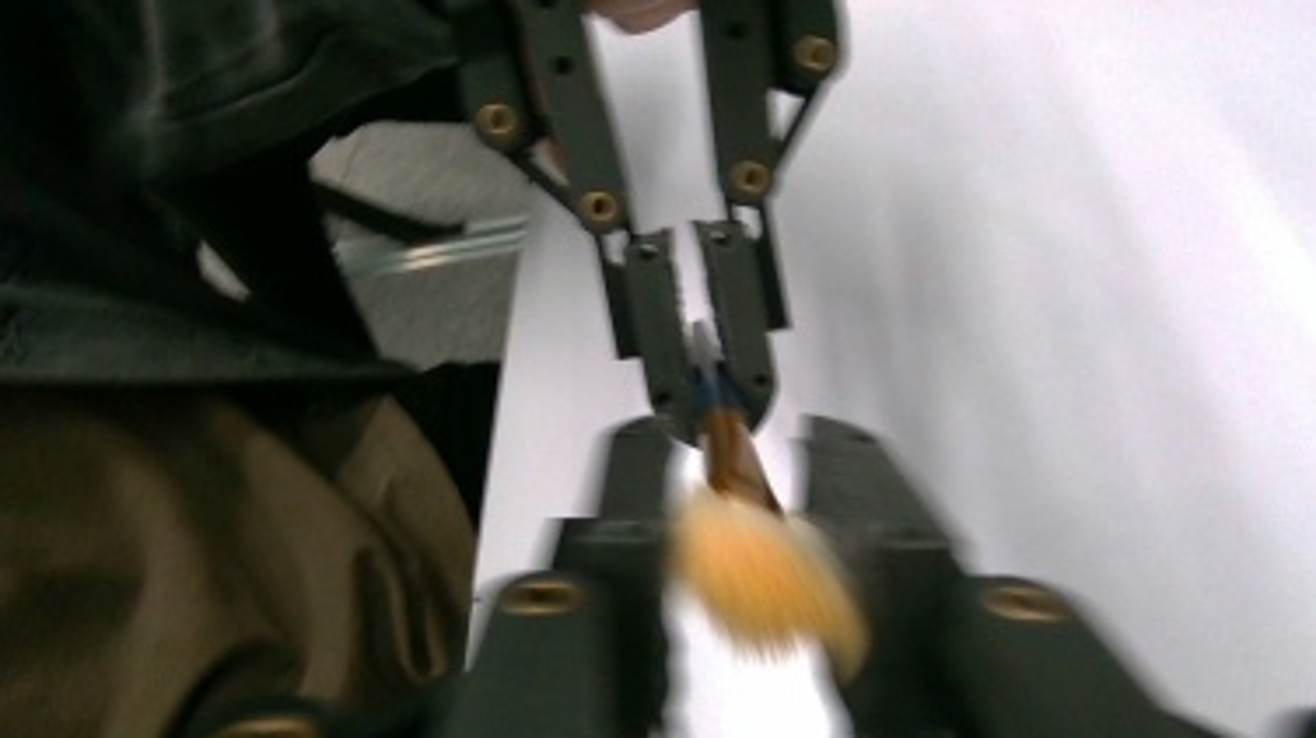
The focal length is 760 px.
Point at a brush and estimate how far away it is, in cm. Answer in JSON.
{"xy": [757, 568], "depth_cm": 8.4}
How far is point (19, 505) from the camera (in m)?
0.277
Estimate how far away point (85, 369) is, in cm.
29.9
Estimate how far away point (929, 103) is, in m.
0.314
